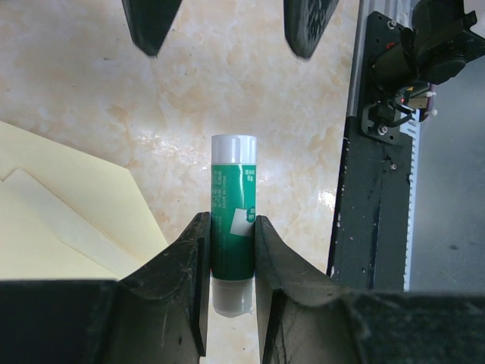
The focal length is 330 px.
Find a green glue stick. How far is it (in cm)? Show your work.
Location: (234, 147)
Edge pixels: (232, 316), (234, 134)
Apparent size = sqrt((234 - 232)^2 + (316 - 134)^2) = 182 px
Actual size: about 7.5 cm
Depth = focal length * actual size / apparent size = 330 * 7.5 / 182 = 13.6 cm
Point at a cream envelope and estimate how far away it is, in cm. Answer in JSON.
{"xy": [29, 210], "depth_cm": 28.4}
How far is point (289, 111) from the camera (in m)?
0.41
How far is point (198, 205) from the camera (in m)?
0.35
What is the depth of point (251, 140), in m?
0.14
